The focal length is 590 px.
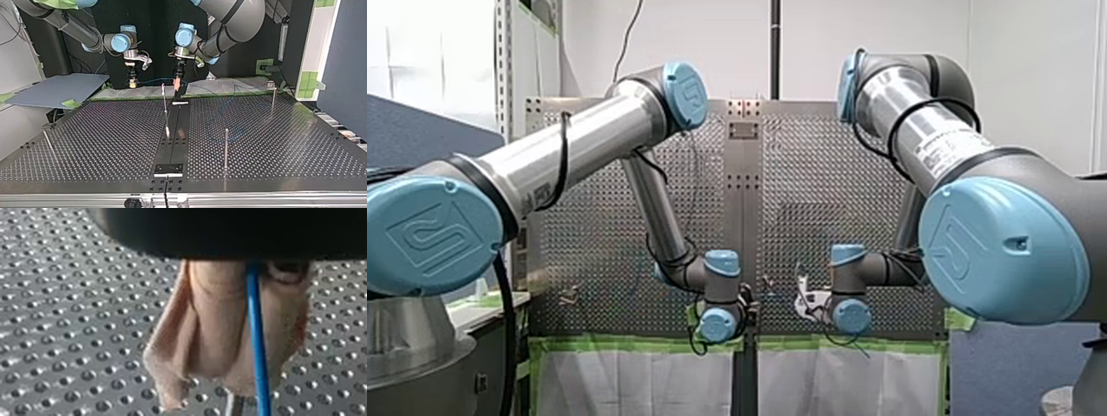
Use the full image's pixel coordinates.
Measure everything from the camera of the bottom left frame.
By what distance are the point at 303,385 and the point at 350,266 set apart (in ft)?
0.533

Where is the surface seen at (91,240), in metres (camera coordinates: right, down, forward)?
(-0.077, -0.060, 0.501)

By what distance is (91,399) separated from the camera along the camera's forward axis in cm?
34.9

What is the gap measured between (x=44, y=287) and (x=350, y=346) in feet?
0.732

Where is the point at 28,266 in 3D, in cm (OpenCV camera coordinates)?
(-11.9, -3.5, 46.3)

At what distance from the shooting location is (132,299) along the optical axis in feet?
1.440

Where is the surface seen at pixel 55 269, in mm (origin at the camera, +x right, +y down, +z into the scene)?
(-98, -33, 465)

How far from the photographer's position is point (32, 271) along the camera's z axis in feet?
1.497

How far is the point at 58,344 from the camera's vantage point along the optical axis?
1.272 ft

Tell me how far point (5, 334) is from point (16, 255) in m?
0.100

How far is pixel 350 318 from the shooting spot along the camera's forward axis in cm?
43.2

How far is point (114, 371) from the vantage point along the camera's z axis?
372 mm

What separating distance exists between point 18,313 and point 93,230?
0.427ft

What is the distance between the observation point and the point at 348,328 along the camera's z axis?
42.3cm

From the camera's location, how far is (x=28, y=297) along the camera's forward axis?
42.8 cm

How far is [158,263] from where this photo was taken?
1.565 feet
